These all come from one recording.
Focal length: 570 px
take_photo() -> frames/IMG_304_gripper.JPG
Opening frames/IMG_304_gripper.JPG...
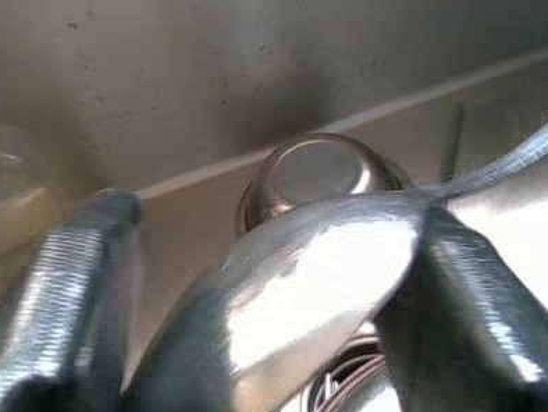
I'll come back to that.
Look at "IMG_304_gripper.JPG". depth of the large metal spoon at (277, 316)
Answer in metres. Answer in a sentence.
Measured from the camera, the large metal spoon at (277, 316) is 0.073 m away.
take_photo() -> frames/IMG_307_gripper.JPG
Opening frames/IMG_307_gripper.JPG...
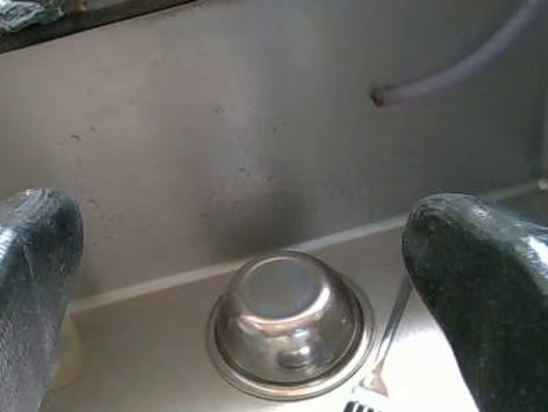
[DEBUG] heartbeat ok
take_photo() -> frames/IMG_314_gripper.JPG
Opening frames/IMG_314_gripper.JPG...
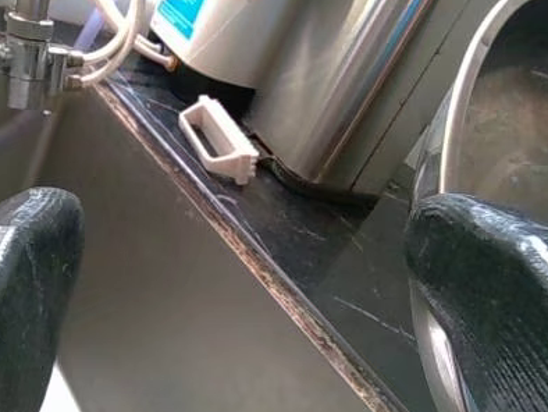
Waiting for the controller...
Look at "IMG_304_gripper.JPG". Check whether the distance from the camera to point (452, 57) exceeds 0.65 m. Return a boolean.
False
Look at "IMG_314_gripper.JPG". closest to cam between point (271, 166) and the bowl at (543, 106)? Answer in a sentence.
Of the two, point (271, 166) and the bowl at (543, 106), the one nearest the camera is the bowl at (543, 106).
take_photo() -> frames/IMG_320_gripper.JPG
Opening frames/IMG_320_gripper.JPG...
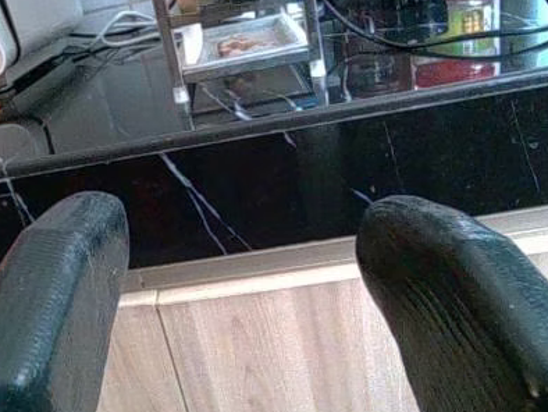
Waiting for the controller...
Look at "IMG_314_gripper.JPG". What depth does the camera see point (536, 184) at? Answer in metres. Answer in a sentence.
The distance from the camera to point (536, 184) is 0.223 m.
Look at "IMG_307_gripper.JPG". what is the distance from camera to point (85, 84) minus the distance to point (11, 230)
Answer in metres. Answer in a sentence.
The depth of point (85, 84) minus the depth of point (11, 230) comes out to 0.277 m.
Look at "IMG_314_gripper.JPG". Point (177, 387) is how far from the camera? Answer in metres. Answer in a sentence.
In camera coordinates, point (177, 387) has a depth of 0.366 m.
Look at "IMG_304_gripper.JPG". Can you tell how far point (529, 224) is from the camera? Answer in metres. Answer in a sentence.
Seen from the camera, point (529, 224) lies at a depth of 0.352 m.
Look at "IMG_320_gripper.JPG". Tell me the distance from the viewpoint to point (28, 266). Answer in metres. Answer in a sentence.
Along the camera's viewing axis, point (28, 266) is 0.067 m out.
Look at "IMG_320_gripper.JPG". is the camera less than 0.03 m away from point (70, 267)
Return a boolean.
False
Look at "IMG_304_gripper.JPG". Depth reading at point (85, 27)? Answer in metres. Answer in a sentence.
Point (85, 27) appears at a camera distance of 0.317 m.
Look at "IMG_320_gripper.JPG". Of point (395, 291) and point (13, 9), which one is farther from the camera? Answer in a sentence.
Depth comparison of point (13, 9) and point (395, 291): the farther is point (13, 9).
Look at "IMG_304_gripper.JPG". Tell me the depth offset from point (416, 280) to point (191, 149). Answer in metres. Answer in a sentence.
From the viewpoint, point (191, 149) is farther than point (416, 280) by approximately 0.325 m.
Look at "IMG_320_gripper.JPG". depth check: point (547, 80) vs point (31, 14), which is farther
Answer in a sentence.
Between point (547, 80) and point (31, 14), the one lying at greater depth is point (31, 14).
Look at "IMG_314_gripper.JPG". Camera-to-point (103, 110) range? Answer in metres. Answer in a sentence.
Along the camera's viewing axis, point (103, 110) is 0.408 m out.
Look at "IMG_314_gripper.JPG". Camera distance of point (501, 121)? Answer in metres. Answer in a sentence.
The depth at point (501, 121) is 0.216 m.
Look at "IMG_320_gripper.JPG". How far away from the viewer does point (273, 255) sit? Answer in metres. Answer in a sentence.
From the lens, point (273, 255) is about 0.431 m away.
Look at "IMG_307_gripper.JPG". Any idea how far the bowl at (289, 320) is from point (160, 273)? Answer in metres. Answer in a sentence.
The bowl at (289, 320) and point (160, 273) are 0.126 m apart.
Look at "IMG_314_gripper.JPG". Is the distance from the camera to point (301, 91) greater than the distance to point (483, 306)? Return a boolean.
True
